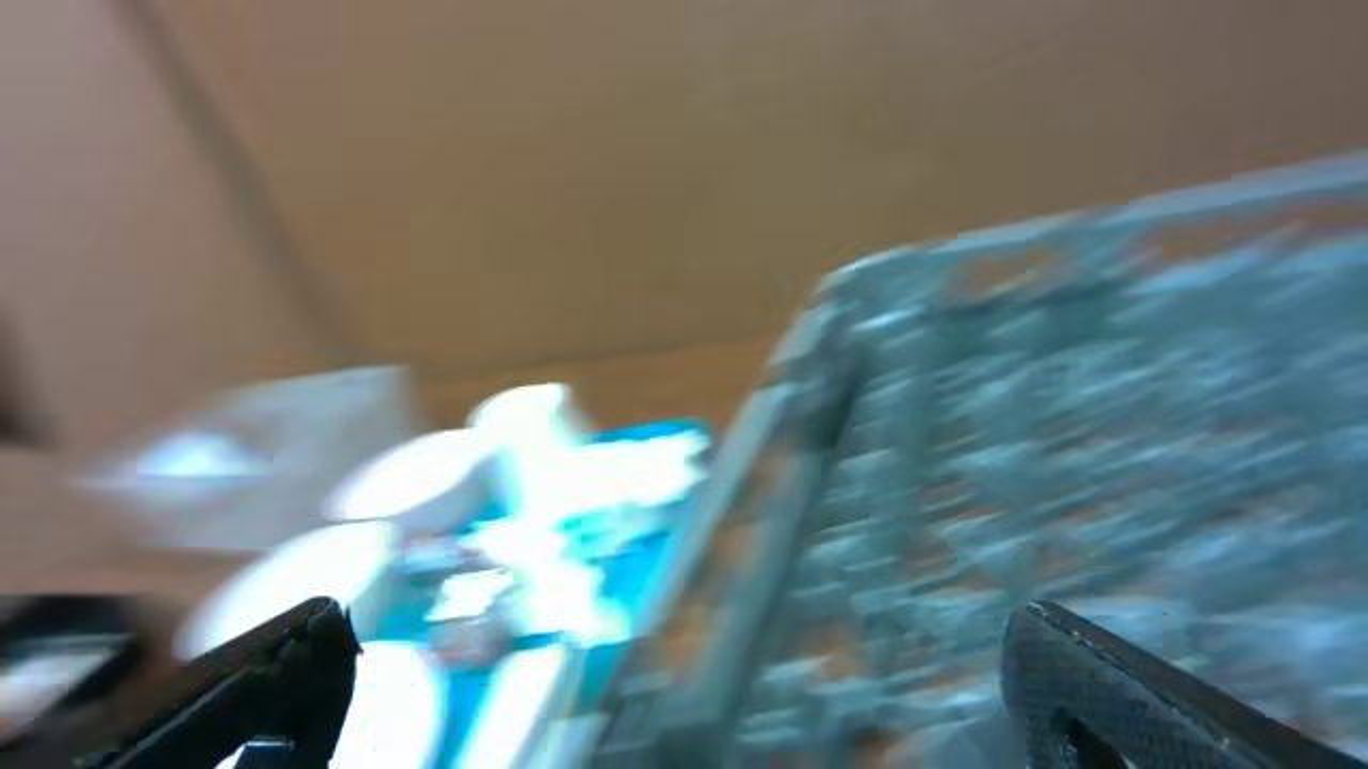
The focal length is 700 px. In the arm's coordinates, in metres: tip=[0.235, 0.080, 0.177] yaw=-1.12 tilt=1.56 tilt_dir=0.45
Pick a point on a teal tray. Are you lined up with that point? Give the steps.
Teal tray: at (614, 569)
Going straight down, the gripper lands: below the image
Error right in the image ≈ -0.109 m
Error up in the image ≈ 0.263 m
Image right, in the arm's axes = (cos(yaw), sin(yaw)) = (cos(-1.12), sin(-1.12)) = (0.436, -0.900)
Image up, in the arm's axes = (-sin(yaw), cos(yaw)) = (0.900, 0.436)
Move = error right · image right + error up · image up = -0.109 · (0.436, -0.900) + 0.263 · (0.900, 0.436) = (0.189, 0.213) m
New position = tip + move = (0.235, 0.080) + (0.189, 0.213) = (0.424, 0.293) m
Length of the move = √(0.189² + 0.213²) = 0.285 m
Lined up (within 0.02 m)? 0.285 ≥ 0.02, so no
